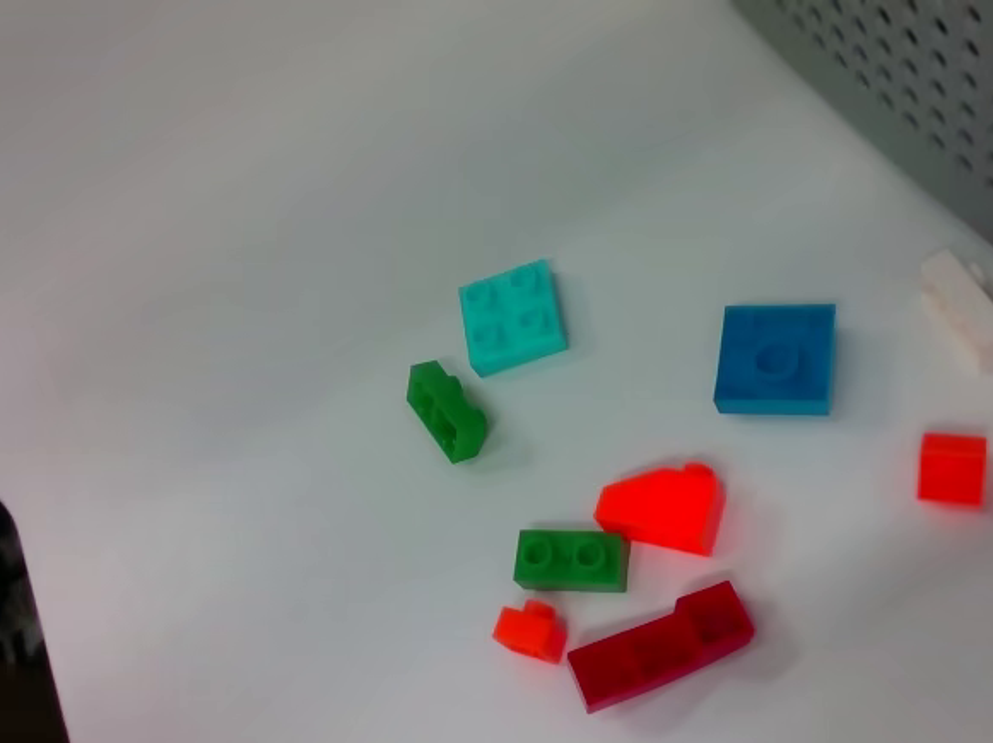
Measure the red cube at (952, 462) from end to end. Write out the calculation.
Actual span ≈ 1.8 cm
Opposite edges: (950, 503), (955, 434)
Apparent span = √((955 − 950)² + (503 − 434)²) = 69 px
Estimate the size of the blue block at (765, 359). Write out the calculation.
Actual span ≈ 3.2 cm
Opposite edges: (720, 359), (833, 359)
Apparent span = 833 − 720 = 113 px
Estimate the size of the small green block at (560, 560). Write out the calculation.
Actual span ≈ 3.2 cm
Opposite edges: (517, 559), (628, 562)
Apparent span = √((628 − 517)² + (562 − 559)²) = 111 px
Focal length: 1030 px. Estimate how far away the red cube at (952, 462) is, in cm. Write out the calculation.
Distance from the camera = focal length × actual span / apparent span = 1030 × 1.8 / 69 = 26.9 cm
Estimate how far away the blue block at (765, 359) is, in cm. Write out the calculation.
Distance from the camera = focal length × actual span / apparent span = 1030 × 3.2 / 113 = 29.2 cm
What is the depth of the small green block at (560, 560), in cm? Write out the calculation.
Distance from the camera = focal length × actual span / apparent span = 1030 × 3.2 / 111 = 29.7 cm
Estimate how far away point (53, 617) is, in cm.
36.2
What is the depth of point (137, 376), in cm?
39.6
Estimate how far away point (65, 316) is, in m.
0.422
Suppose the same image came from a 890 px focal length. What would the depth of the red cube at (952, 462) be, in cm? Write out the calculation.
Distance from the camera = focal length × actual span / apparent span = 890 × 1.8 / 69 = 23.2 cm
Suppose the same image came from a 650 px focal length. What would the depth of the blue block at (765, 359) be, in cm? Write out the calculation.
Distance from the camera = focal length × actual span / apparent span = 650 × 3.2 / 113 = 18.4 cm
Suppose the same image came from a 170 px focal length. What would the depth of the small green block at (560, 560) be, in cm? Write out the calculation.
Distance from the camera = focal length × actual span / apparent span = 170 × 3.2 / 111 = 4.9 cm
